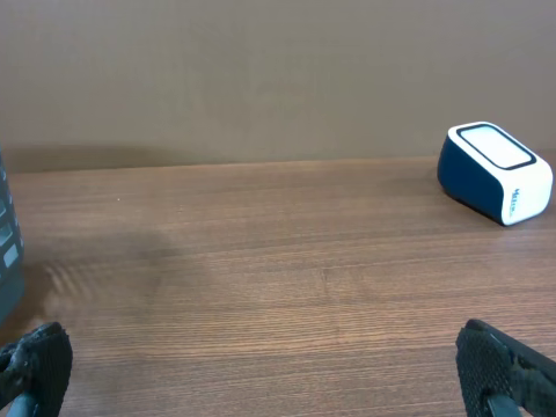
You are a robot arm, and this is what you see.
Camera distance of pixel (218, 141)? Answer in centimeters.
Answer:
60.2 cm
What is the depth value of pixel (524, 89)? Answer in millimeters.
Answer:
597 mm
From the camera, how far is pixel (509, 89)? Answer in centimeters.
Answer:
59.5 cm
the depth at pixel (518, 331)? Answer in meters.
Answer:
0.311 m
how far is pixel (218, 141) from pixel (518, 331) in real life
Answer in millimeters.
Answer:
463 mm
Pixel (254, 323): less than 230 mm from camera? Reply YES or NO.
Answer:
NO
